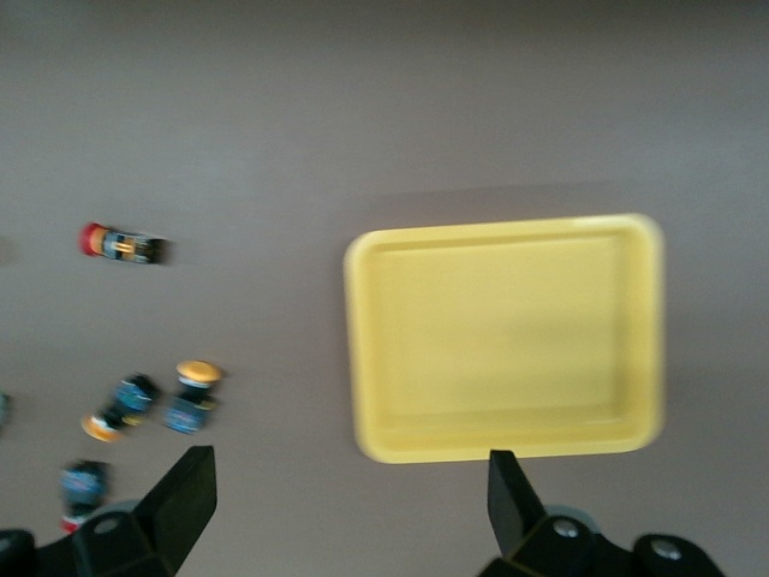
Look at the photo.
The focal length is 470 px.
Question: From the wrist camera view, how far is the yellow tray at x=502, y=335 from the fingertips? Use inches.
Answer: About 15.6 inches

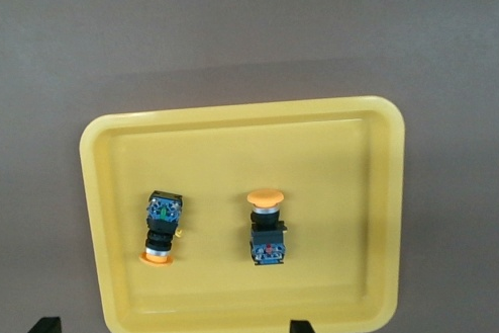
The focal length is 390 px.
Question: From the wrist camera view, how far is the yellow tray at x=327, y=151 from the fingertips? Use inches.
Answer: About 12.4 inches

